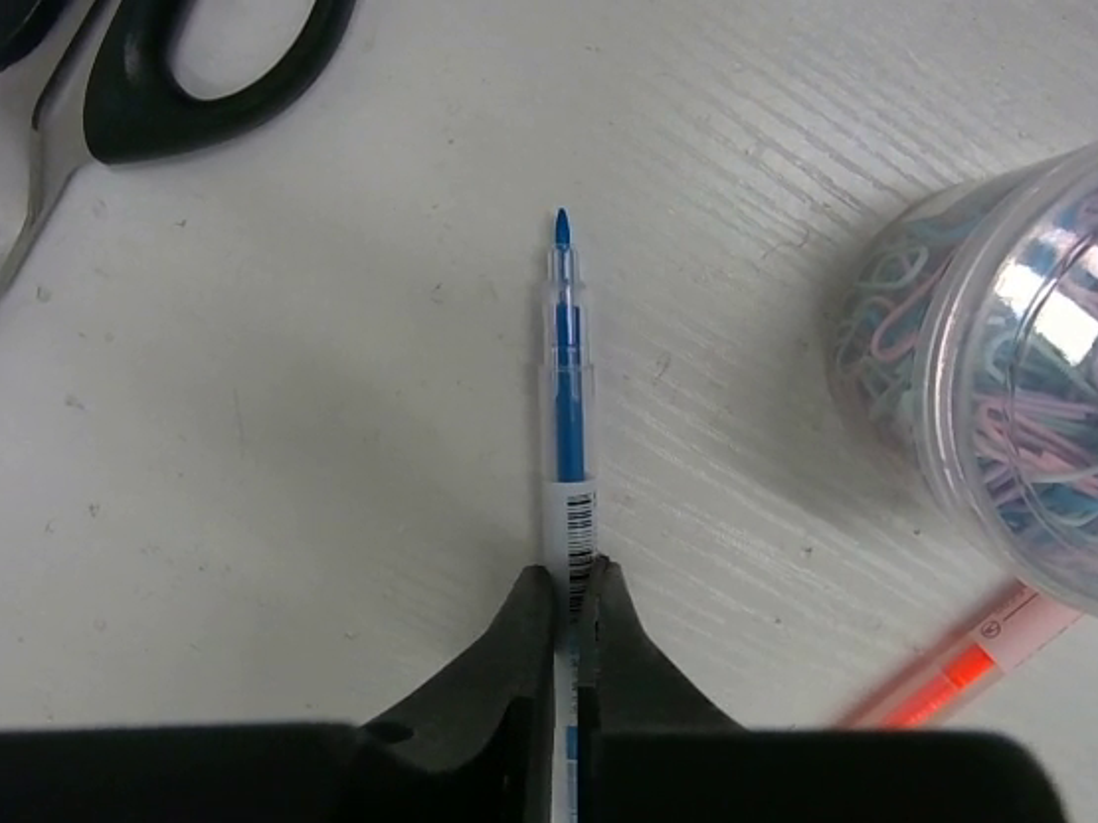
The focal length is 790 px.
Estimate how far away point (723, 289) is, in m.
0.138
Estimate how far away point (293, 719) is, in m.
0.160
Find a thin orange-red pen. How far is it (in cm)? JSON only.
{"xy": [1025, 622], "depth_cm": 14.6}
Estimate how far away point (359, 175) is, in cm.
13.4
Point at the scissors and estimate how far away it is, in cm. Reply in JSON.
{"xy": [84, 88], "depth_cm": 12.8}
